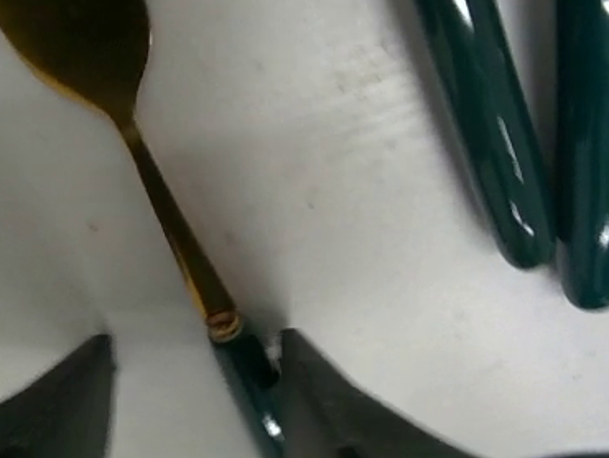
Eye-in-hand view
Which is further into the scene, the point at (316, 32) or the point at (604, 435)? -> the point at (604, 435)
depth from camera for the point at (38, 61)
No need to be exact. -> approx. 11 cm
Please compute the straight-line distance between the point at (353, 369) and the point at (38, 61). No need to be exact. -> approx. 10 cm
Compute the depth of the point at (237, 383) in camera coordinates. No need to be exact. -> approx. 15 cm
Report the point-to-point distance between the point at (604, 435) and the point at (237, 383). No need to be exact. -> approx. 11 cm
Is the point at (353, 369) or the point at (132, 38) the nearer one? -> the point at (132, 38)
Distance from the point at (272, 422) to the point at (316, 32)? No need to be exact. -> approx. 9 cm
